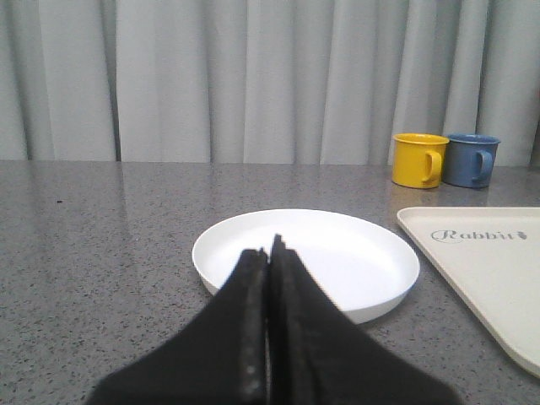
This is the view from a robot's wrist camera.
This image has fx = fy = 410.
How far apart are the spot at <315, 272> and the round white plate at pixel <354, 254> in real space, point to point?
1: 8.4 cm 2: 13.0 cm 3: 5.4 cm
3
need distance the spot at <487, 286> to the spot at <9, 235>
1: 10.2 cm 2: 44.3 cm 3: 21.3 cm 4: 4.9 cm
2
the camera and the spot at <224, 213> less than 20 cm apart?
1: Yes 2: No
2
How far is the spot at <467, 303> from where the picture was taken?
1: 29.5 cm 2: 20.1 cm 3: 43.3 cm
1
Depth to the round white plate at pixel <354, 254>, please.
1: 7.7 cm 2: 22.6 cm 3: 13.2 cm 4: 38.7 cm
4
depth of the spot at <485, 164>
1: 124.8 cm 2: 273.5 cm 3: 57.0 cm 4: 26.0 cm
3
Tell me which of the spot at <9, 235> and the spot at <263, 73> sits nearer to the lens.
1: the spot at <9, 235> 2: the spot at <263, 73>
1
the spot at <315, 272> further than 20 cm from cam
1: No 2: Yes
2
